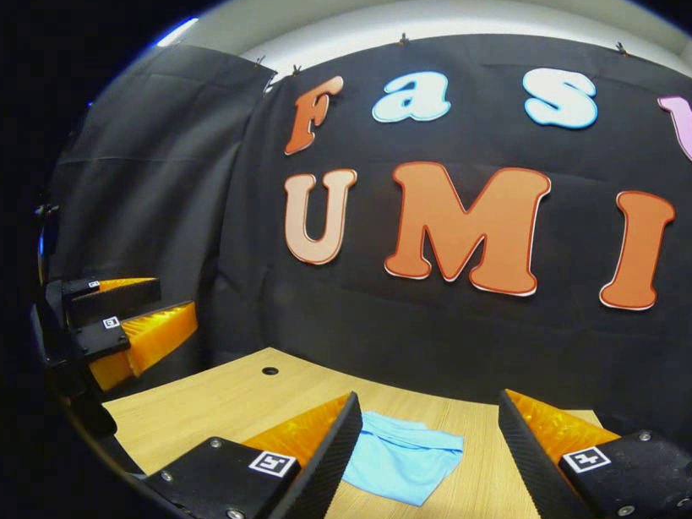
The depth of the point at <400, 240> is 59 centimeters.
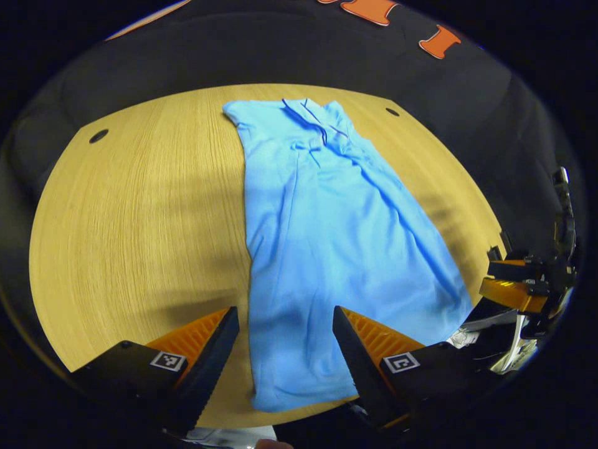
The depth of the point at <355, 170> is 29 centimeters.
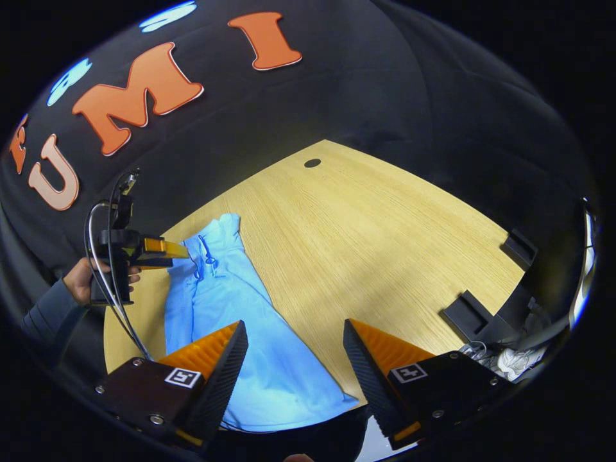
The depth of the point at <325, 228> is 37 centimeters.
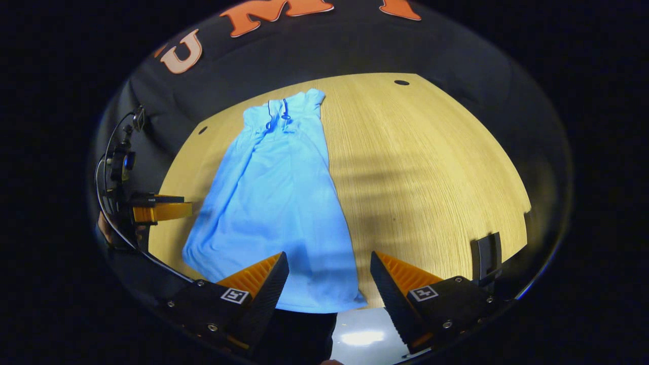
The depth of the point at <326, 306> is 14 centimeters.
